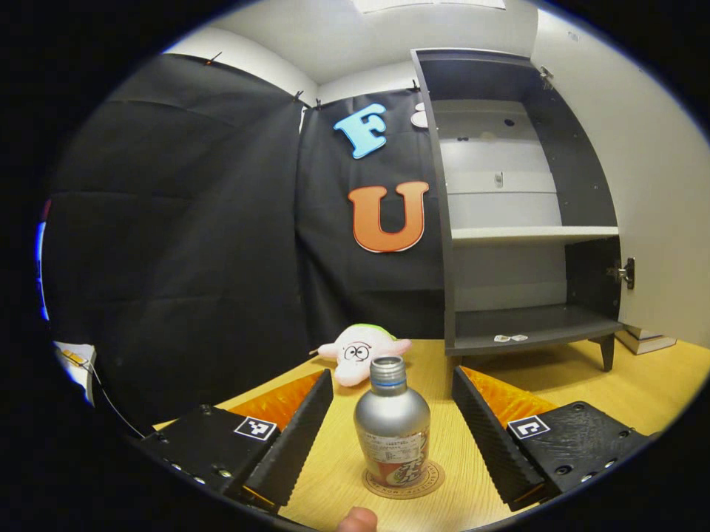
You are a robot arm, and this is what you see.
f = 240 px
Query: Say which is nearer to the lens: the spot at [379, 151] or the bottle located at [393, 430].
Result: bottle located at [393, 430]
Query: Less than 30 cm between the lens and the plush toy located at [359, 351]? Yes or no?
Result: No.
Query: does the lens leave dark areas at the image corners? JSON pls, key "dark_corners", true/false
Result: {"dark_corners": true}
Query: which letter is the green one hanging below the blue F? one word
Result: U (orange)
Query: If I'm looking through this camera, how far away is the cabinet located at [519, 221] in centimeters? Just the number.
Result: 49.6
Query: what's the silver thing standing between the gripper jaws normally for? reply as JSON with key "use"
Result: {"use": "holding a drink"}
